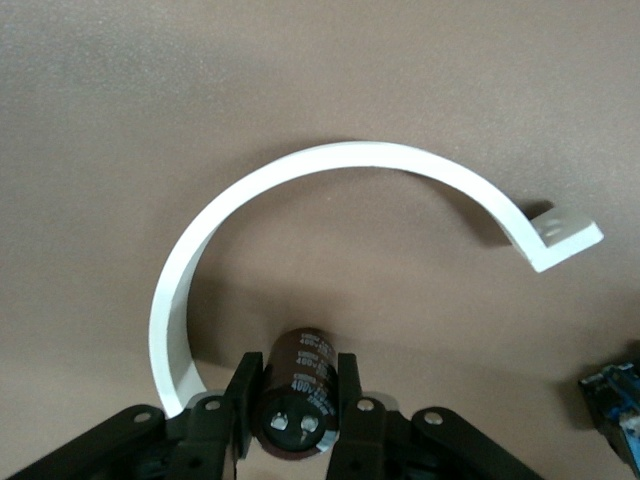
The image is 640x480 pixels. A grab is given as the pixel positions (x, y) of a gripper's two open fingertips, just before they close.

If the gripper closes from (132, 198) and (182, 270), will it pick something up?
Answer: No

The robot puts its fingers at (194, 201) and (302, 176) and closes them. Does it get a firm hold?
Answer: No

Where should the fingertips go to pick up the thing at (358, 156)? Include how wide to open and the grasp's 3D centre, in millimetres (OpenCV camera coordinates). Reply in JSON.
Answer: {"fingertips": [[275, 123], [316, 205]], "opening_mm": 34, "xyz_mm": [-10, -29, 145]}

